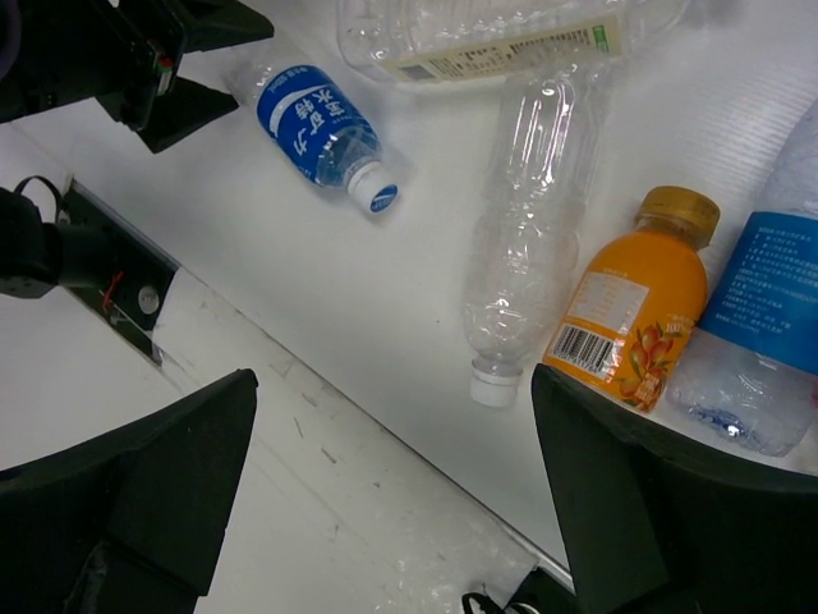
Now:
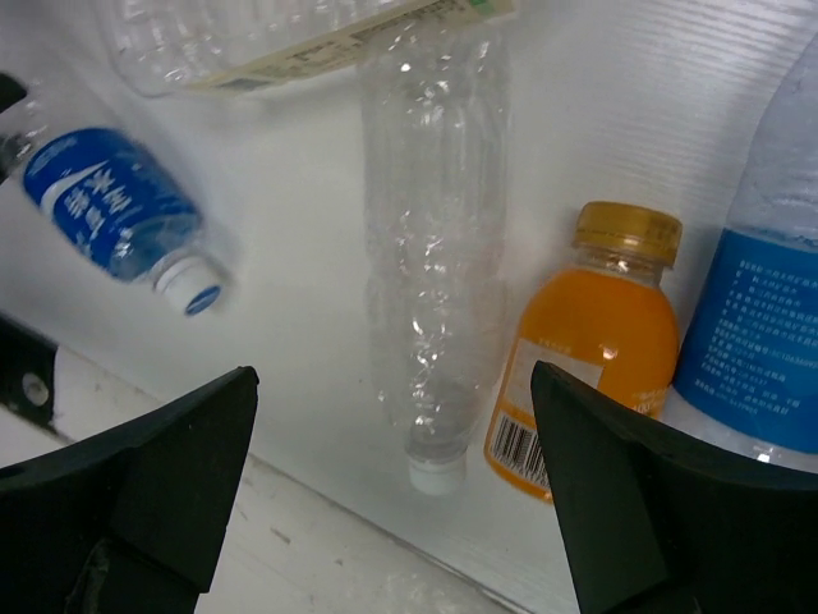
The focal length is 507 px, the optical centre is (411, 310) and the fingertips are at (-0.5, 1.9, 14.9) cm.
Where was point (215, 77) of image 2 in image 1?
[405, 59]
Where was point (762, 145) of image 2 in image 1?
[784, 155]
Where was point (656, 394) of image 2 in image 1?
[685, 321]
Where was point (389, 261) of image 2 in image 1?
[497, 205]
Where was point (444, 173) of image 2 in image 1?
[553, 145]
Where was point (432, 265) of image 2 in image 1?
[531, 208]
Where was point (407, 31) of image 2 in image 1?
[549, 49]
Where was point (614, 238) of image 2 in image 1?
[669, 208]
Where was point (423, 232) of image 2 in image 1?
[528, 184]
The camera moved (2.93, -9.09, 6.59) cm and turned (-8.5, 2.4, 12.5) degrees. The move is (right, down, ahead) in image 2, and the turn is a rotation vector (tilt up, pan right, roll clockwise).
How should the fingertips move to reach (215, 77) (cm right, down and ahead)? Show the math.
Same point in image 1: (405, 59)
Lens distortion: small
Corrected for the turn = (405, 59) rotated by (8.5, -2.4, -12.5) degrees = (314, -33)
Parallax in y = -33 - 77 = -110 px
Pixels from centre = -33 - 310 = -343 px
Depth = (focal length * move down - pixels from centre * move ahead) / parallax = (507 * (-9.09) - (-343) * 6.59) / (-110) = (-4608.63 - (-2260.37)) / (-110) = -2348.26 / (-110) = 21.3 cm
Right of the camera: about -8.4 cm
Down from the camera: about -10.0 cm
From the fingertips = (right, down, depth) - fingertips = (-8.4, -10.0, 21.3) - (-0.5, 1.9, 14.9) = (-7.9, -11.9, 6.4) cm
Between the fingers? no
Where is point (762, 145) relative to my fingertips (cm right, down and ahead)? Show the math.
Same point in image 1: (784, 155)
Lens distortion: small
Corrected for the turn = (784, 155) rotated by (8.5, -2.4, -12.5) degrees = (725, -6)
Parallax in y = -6 - 145 = -151 px
Pixels from centre = -6 - 310 = -316 px
Depth = (focal length * move down - pixels from centre * move ahead) / parallax = (507 * (-9.09) - (-316) * 6.59) / (-151) = (-4608.63 - (-2082.44)) / (-151) = -2526.19 / (-151) = 16.7 cm
Right of the camera: about 11.7 cm
Down from the camera: about -5.6 cm
From the fingertips = (right, down, depth) - fingertips = (11.7, -5.6, 16.7) - (-0.5, 1.9, 14.9) = (12.2, -7.5, 1.8) cm
Between the fingers? no
